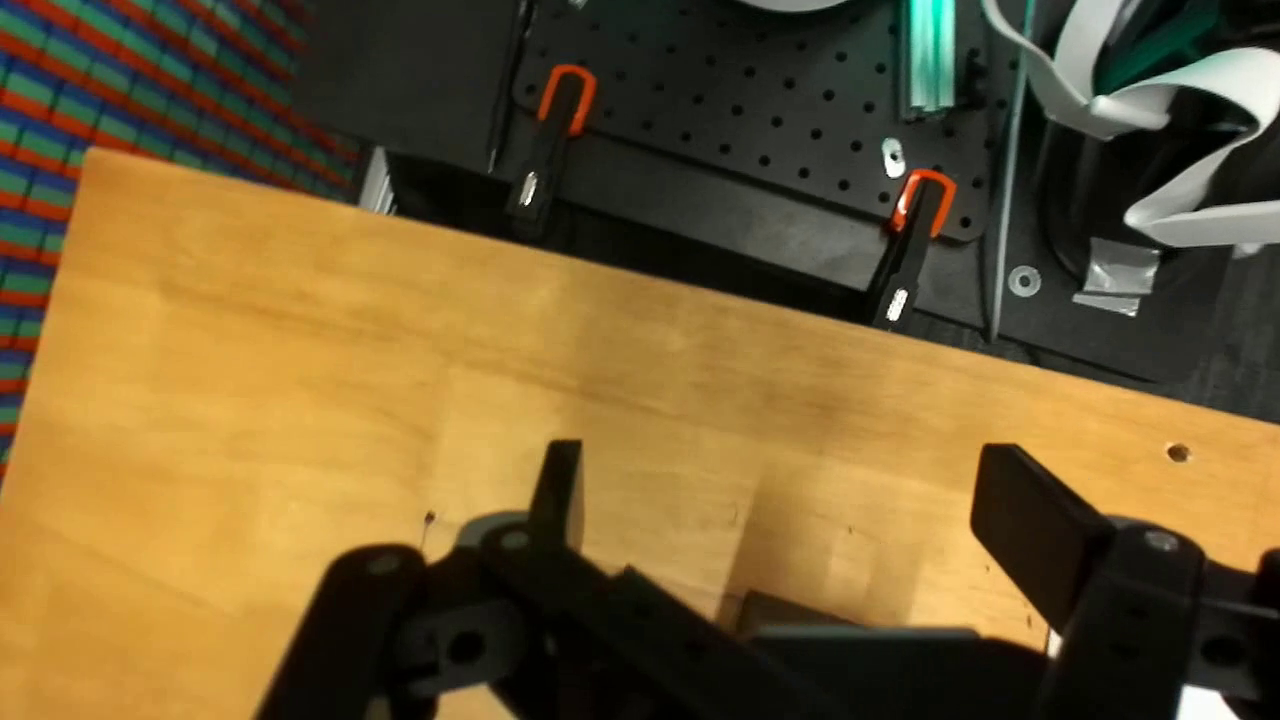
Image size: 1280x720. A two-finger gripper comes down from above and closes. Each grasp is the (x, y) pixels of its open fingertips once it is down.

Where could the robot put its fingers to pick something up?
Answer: [[520, 140], [583, 162]]

